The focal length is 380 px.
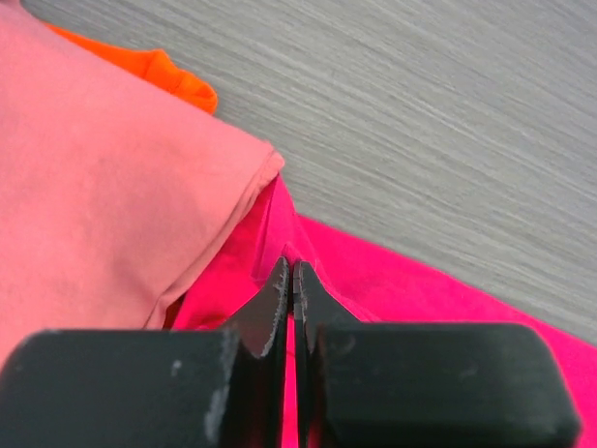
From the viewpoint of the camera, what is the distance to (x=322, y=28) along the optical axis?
0.281 m

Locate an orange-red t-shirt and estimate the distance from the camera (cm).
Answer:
(171, 71), 23.4 cm

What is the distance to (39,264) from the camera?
0.161 meters

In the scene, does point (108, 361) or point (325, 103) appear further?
point (325, 103)

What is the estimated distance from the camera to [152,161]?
18.3 centimetres

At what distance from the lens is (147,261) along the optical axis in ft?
0.591

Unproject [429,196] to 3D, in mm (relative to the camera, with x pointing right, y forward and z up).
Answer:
(101, 293, 21)

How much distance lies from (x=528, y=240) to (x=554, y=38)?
19.4cm

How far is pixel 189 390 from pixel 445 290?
279 millimetres

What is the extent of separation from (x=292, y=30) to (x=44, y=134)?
7.18 inches

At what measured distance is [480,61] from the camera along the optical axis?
319 mm

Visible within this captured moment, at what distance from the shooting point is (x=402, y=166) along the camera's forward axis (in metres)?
0.289

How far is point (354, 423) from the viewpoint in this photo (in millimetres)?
30

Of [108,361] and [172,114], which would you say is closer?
[108,361]

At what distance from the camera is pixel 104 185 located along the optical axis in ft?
0.572

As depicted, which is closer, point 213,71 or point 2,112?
point 2,112

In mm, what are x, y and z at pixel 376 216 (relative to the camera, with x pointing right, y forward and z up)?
(58, 279, 6)

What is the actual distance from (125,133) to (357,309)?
17.2 cm
